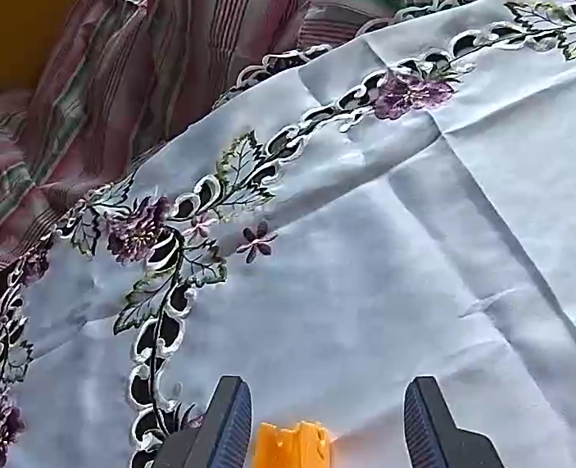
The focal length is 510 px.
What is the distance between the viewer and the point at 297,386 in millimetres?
244

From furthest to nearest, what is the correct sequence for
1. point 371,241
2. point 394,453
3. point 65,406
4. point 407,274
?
point 65,406 → point 371,241 → point 407,274 → point 394,453

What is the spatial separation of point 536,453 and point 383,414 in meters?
0.071

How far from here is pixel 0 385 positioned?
0.360 meters

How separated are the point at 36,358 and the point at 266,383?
0.718ft

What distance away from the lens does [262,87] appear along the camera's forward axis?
43.1 centimetres

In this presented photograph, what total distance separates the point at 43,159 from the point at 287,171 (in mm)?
482

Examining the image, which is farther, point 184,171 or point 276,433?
point 184,171

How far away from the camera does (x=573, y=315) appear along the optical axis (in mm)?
197

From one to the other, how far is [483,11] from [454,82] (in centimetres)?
9.4

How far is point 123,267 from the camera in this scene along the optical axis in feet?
1.238

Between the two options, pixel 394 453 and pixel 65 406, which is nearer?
pixel 394 453

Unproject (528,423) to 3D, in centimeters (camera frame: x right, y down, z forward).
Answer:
(9.8, 7.7, 17.8)

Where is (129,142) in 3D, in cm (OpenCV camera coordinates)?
(-20.6, -11.9, 62.1)

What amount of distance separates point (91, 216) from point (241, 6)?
257 mm

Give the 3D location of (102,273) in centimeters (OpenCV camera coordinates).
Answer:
(-14.8, 3.0, 38.3)

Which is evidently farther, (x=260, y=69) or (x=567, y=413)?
(x=260, y=69)

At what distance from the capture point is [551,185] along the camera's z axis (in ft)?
0.808

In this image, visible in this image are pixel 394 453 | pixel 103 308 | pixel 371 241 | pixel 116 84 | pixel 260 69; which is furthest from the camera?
pixel 116 84

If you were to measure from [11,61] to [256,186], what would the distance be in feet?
2.589

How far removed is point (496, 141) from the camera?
0.937 ft

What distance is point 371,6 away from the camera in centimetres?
43.2

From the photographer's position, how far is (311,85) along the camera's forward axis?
418 mm
